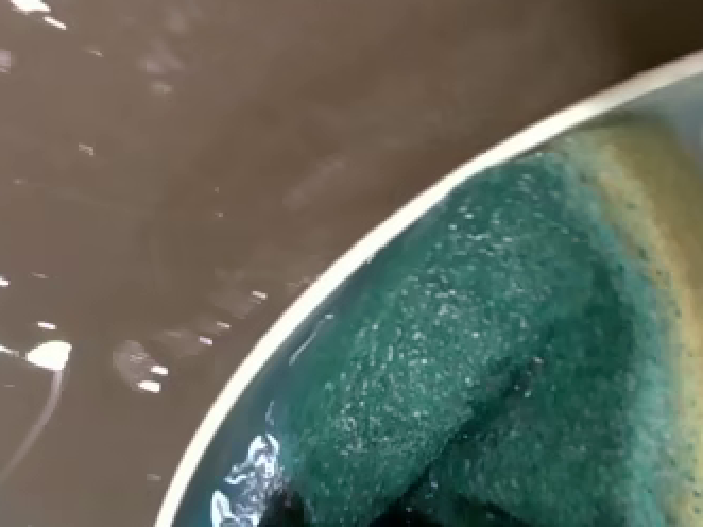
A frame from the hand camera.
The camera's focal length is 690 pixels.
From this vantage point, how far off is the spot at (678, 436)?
82 millimetres
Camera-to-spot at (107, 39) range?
84 millimetres
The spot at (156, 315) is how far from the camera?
99 millimetres
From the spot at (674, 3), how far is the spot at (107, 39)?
67 millimetres
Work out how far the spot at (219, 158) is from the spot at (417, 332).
34 millimetres
